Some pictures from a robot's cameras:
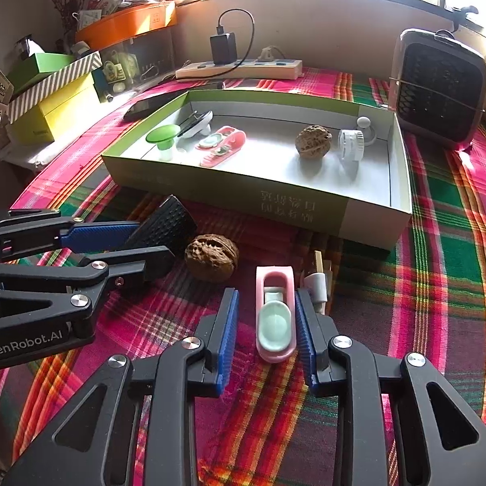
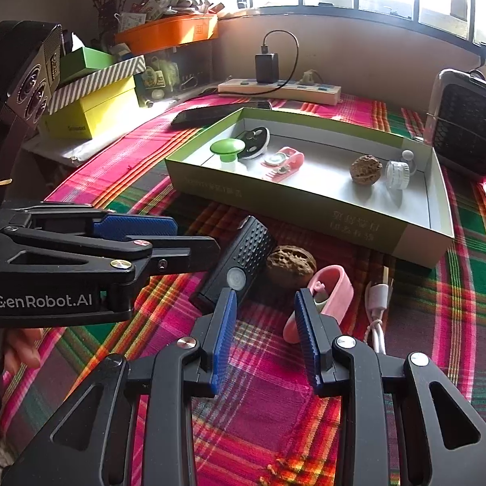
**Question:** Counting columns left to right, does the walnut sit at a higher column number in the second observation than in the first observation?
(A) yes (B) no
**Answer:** A

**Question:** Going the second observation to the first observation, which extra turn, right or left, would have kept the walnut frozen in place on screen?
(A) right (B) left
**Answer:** B

